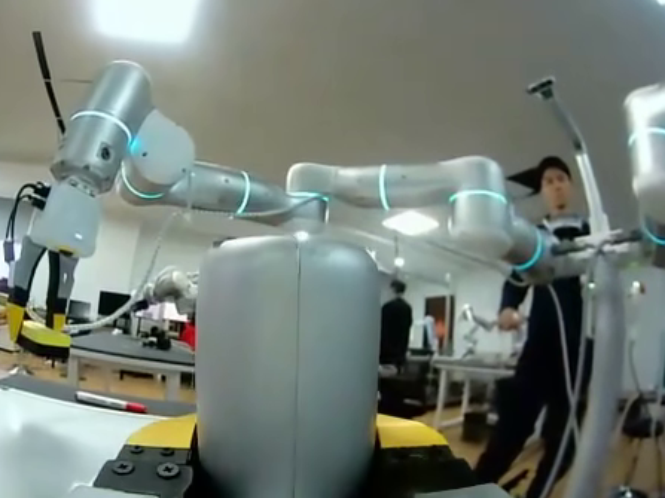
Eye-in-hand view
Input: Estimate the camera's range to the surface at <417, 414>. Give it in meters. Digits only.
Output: 2.16
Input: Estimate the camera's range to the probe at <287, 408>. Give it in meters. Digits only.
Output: 0.06
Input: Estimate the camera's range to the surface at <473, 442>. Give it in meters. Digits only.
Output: 2.30
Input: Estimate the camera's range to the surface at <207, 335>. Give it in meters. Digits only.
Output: 0.07
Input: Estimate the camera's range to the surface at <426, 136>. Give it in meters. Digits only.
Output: 2.60
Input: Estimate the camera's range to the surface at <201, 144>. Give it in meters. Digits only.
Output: 2.81
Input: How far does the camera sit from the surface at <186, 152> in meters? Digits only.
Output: 0.43
